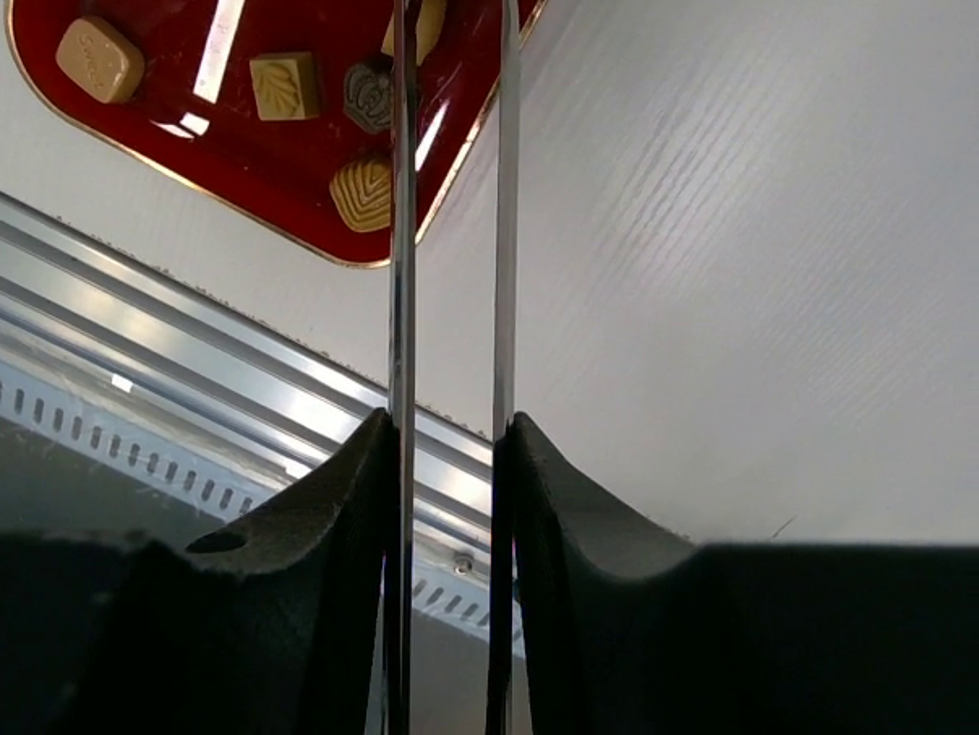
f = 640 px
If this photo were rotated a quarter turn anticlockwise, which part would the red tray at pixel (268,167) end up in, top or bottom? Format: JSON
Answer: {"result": "bottom"}
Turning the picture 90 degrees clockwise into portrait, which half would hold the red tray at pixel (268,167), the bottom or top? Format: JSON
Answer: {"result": "top"}
